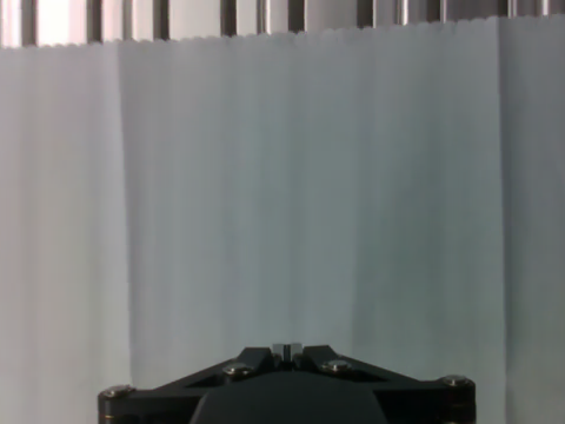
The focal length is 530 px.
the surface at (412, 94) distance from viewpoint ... 30.5 cm
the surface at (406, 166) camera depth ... 30.5 cm
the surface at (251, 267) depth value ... 31.2 cm
